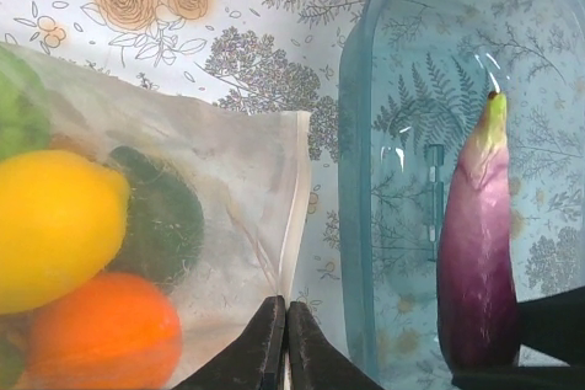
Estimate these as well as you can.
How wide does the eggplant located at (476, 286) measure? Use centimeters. 3.6 centimeters
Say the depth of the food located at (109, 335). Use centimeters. 25.1 centimeters
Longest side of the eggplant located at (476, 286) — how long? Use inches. 5.0 inches
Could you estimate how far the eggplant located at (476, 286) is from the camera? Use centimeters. 26.4 centimeters
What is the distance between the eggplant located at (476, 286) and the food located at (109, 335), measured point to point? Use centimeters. 19.8 centimeters
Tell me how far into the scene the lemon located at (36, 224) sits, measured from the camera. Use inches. 8.3 inches
